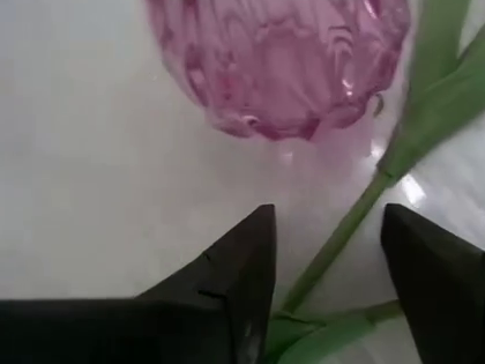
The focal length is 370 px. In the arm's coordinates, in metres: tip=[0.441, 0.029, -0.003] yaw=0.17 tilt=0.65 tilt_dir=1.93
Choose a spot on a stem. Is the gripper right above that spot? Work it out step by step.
Stem: pixel (322, 260)
Going straight down, the gripper lands at: (331, 221)
Error right in the picture ≈ -0.002 m
Error up in the picture ≈ -0.011 m
Picture right, in the arm's axes = (cos(yaw), sin(yaw)) = (cos(0.17), sin(0.17)) = (0.986, 0.169)
Picture up, in the arm's axes = (-sin(yaw), cos(yaw)) = (-0.169, 0.986)
Move = error right × picture right + error up × picture up = -0.002 × (0.986, 0.169) + (-0.011) × (-0.169, 0.986) = (0.000, -0.011) m
New position = tip + move = (0.441, 0.029) + (0.000, -0.011) = (0.441, 0.018) m
Distance to move = √(0.000² + (-0.011)²) = 0.011 m
Lined up (within 0.02 m)? 0.011 < 0.02, so yes
